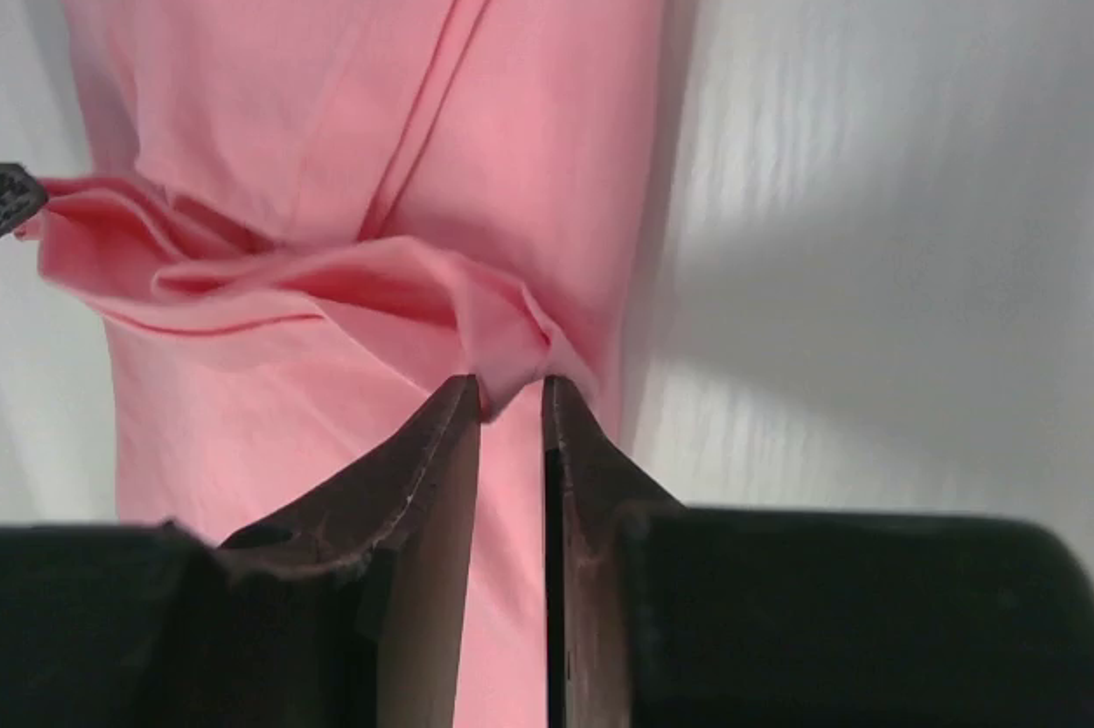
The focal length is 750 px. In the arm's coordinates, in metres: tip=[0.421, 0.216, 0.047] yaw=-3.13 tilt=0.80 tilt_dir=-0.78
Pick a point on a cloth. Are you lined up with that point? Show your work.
Cloth: pixel (340, 232)
Going straight down, the gripper lands at: (516, 387)
Gap right in the image: about -0.059 m
Gap up in the image: about 0.023 m
Image right, in the arm's axes = (cos(yaw), sin(yaw)) = (cos(-3.13), sin(-3.13)) = (-1.000, -0.012)
Image up, in the arm's axes = (-sin(yaw), cos(yaw)) = (0.012, -1.000)
Move = gap right * image right + gap up * image up = -0.059 * (-1.000, -0.012) + 0.023 * (0.012, -1.000) = (0.059, -0.022) m
New position = tip + move = (0.421, 0.216) + (0.059, -0.022) = (0.480, 0.194) m
Length of the move = sqrt(0.059^2 + (-0.022)^2) = 0.063 m
Lined up (within 0.02 m)? 0.063 >= 0.02, so no
